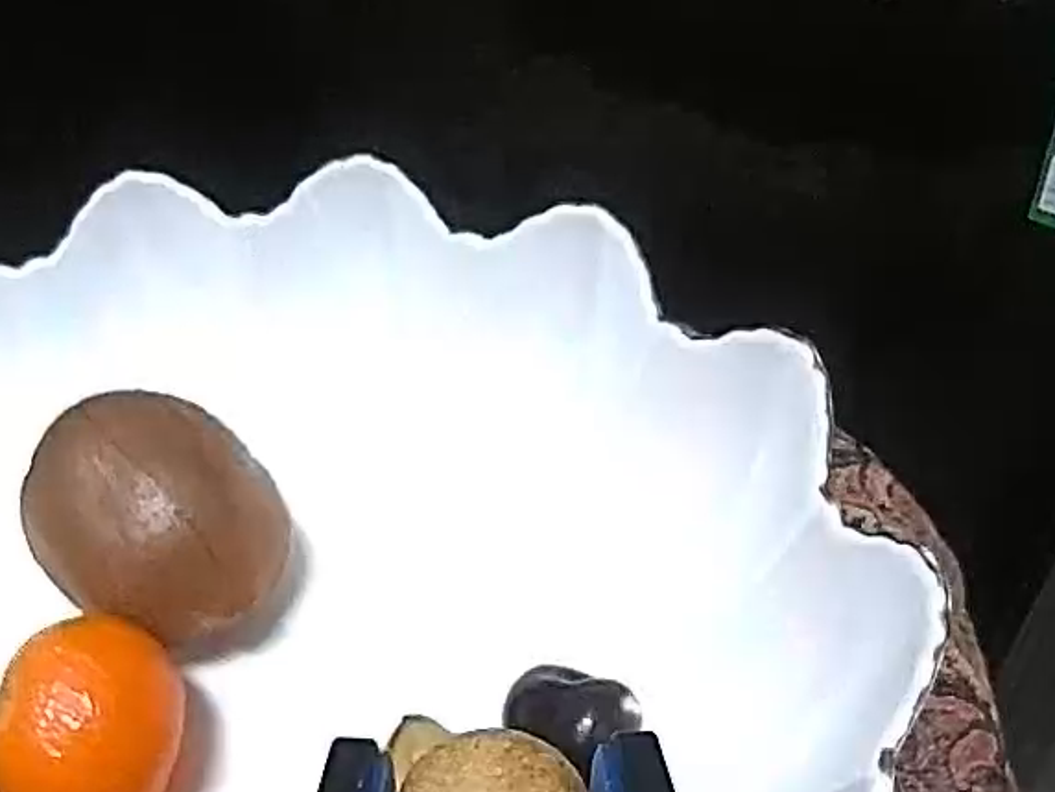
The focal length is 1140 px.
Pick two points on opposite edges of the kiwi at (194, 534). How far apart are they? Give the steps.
Physical span ≈ 6.4 cm
Edge pixels: (34, 456), (289, 581)
Span in pixels = √((289 - 34)² + (581 - 456)²) = 284 px
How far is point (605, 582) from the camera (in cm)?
25.5
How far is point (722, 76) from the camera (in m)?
0.33
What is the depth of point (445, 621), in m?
0.26
